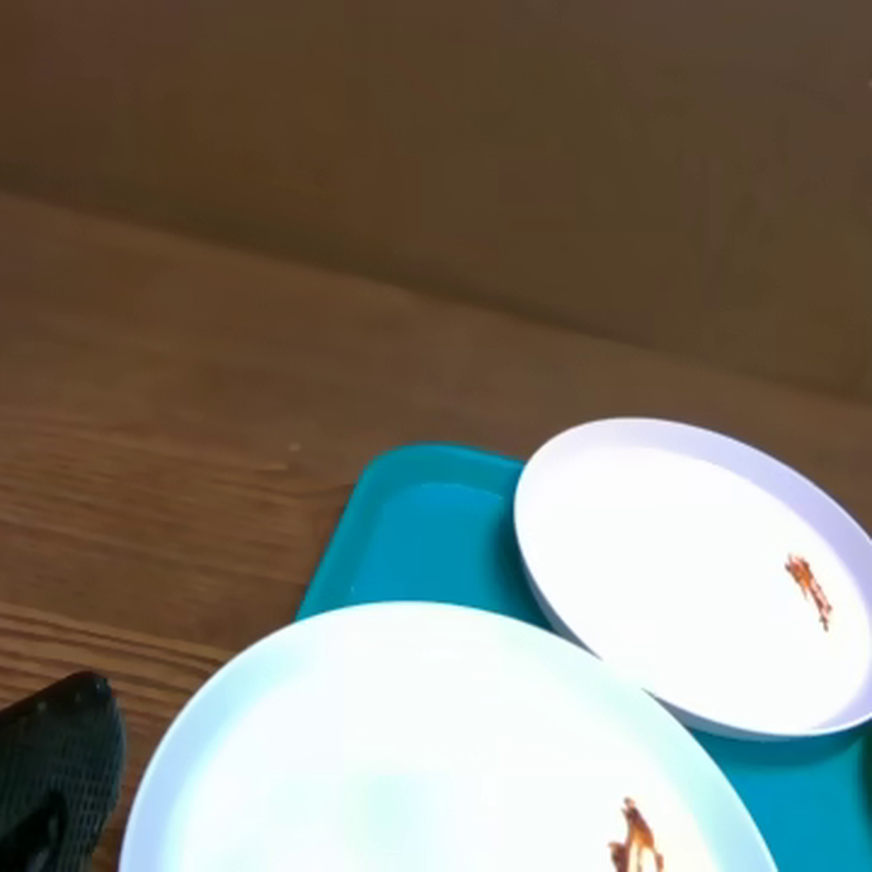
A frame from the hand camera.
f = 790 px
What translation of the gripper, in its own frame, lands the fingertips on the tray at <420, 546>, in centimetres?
3.7 left, 12.6 down and 22.4 forward
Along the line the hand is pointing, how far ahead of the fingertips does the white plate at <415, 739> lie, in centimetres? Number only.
11.8
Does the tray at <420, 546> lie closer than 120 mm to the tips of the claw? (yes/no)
no
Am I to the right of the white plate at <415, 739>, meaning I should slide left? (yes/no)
yes
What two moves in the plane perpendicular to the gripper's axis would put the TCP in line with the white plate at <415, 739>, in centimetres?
2.9 left and 13.1 down
